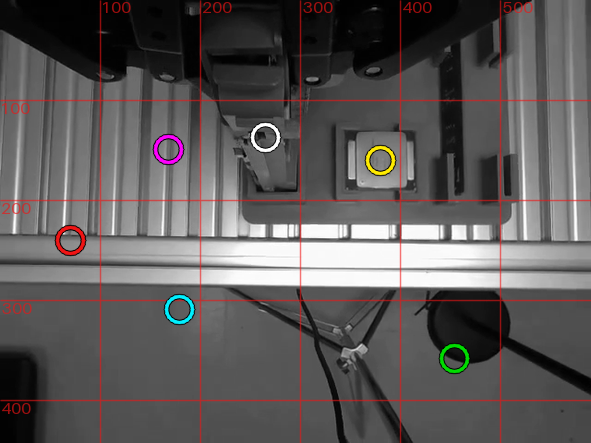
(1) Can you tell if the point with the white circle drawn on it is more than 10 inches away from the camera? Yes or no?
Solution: No.
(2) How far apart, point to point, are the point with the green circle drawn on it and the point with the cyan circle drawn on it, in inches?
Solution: Best guess: 32.1 inches.
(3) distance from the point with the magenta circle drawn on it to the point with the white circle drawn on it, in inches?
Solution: I'd say 7.0 inches.
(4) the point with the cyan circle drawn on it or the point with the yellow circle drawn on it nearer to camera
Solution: the point with the yellow circle drawn on it
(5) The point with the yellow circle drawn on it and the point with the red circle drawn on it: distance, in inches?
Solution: The distance is about 10.1 inches.
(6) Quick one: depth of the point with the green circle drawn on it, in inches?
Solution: I'd estimate 40.5 inches.
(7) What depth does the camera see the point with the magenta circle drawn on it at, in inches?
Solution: Estimated at 11.7 inches.
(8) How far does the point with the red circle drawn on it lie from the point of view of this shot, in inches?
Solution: 11.8 inches from the camera.
